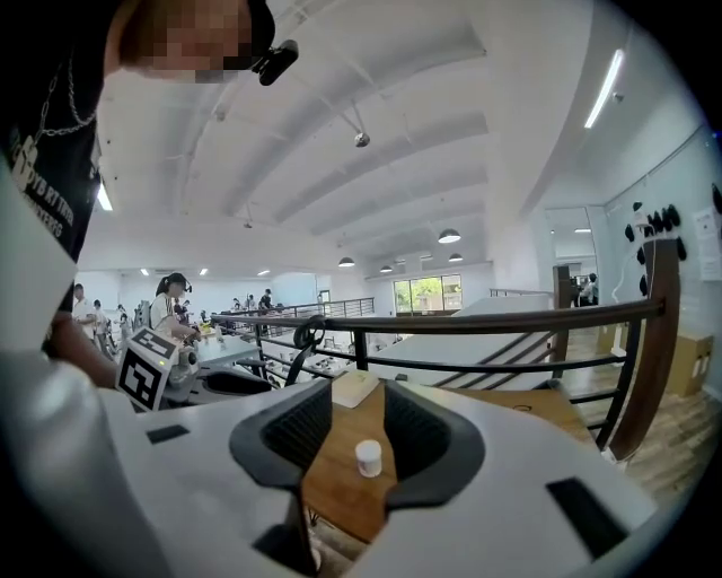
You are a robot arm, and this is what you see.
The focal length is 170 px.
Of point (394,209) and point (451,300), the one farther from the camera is point (451,300).
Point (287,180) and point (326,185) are 87 centimeters apart.
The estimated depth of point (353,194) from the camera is 383 centimeters.
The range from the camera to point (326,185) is 343 centimeters.
